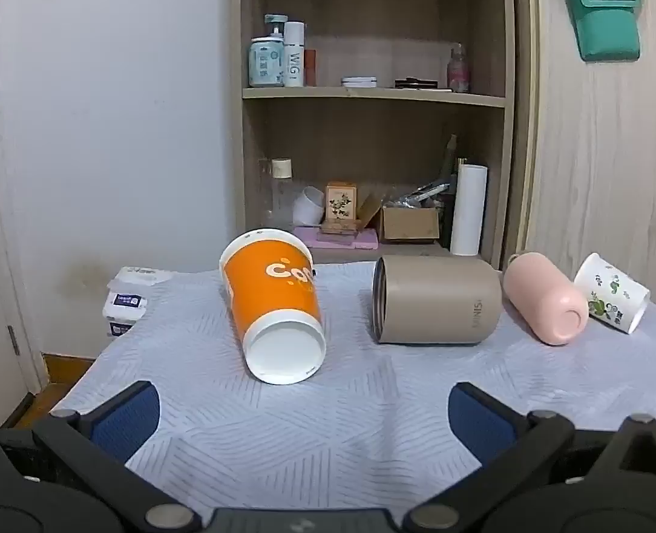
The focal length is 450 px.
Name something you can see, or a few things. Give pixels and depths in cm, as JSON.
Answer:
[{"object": "orange paper cup", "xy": [273, 306], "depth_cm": 31.8}, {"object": "beige tumbler", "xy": [435, 300], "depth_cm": 35.1}, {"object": "bench", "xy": [293, 440], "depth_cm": 26.7}]

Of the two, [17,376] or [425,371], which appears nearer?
[425,371]

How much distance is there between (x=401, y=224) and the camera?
2.939 ft

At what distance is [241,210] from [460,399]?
2.307ft

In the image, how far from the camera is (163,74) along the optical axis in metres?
1.04

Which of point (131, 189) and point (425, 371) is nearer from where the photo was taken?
point (425, 371)

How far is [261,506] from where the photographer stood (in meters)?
0.21

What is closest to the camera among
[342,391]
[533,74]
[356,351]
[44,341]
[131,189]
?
[342,391]

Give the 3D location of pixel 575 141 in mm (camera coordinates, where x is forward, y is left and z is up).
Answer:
(661, -419, 212)

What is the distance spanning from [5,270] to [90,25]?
2.551ft

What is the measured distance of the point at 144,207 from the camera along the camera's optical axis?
1.16m

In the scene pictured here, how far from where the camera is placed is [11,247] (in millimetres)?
1172

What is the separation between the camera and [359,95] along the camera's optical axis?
719 millimetres

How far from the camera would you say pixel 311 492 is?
22.7 centimetres

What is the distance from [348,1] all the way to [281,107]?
29.5 centimetres

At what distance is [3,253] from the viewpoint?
1.13 m

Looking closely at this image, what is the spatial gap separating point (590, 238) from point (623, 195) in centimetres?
10.5

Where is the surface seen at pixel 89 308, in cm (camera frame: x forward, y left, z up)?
(127.8, 74.6, -12.9)
